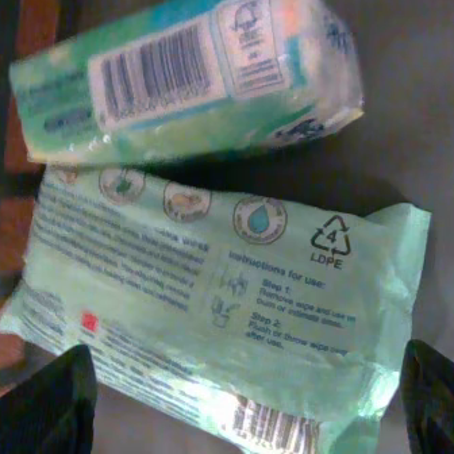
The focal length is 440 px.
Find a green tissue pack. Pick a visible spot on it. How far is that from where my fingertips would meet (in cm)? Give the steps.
Where the fingertips would meet: pixel (248, 367), depth ≈ 9.5 cm
Green tissue pack: pixel (233, 296), depth ≈ 10.6 cm
Ahead = object depth − fingertip depth = 10.6 − 9.5 = 1.1 cm
Right of the fingertips ≈ -0.4 cm
Down from the fingertips ≈ -1.3 cm
Total distance = √(ahead² + right² + down²) = √(1.1² + (-0.4)² + (-1.3)²) = 1.7 cm
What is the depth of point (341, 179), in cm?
12.5
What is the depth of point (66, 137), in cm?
10.1
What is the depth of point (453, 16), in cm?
10.9
